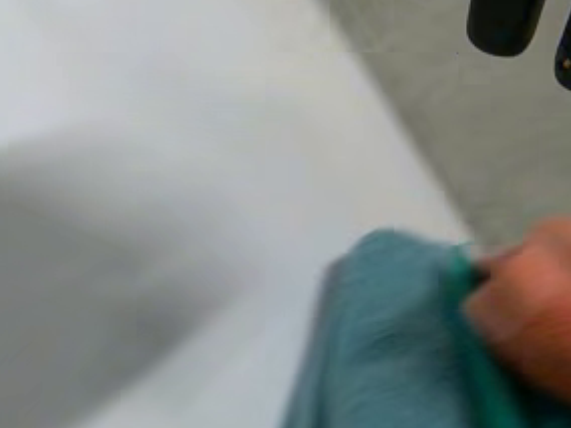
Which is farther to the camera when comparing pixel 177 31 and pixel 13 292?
pixel 177 31

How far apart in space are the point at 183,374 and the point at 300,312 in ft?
0.297

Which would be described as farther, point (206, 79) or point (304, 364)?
point (206, 79)

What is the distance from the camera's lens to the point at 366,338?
285 mm

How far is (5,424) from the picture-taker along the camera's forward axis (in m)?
0.199

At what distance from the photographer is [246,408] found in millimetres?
279

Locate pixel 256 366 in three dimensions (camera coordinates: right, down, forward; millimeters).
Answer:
(-11, 58, 298)

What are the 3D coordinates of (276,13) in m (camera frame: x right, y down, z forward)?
(-0.006, -0.130, 0.528)

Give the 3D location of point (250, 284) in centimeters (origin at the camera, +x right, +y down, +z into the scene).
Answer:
(-1.5, 2.9, 32.5)

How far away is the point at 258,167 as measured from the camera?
388 mm

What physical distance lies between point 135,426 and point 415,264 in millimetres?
144

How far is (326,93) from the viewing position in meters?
0.527

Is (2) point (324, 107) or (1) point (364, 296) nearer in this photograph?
(1) point (364, 296)

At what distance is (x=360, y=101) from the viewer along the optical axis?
0.577m

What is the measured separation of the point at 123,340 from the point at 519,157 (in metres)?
0.430

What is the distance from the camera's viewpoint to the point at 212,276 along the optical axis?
307 mm

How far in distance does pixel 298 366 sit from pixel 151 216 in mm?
86

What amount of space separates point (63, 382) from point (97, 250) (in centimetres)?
5.4

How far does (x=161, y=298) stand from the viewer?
0.276m

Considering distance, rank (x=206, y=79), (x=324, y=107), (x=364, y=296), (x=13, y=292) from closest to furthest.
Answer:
(x=13, y=292), (x=364, y=296), (x=206, y=79), (x=324, y=107)

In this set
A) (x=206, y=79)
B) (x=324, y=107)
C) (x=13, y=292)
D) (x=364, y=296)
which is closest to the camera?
(x=13, y=292)

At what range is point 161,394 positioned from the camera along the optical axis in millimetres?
250
